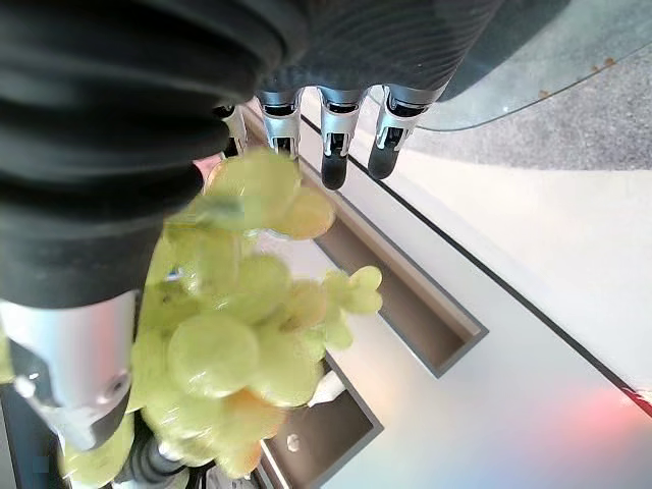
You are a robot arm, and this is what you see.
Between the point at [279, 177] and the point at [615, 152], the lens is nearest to the point at [279, 177].
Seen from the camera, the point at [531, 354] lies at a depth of 1.279 m.
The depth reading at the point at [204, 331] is 0.100 m.
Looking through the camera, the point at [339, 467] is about 1.138 m away.
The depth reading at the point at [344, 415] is 1.215 m.
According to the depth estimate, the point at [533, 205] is 1.057 m from the camera.
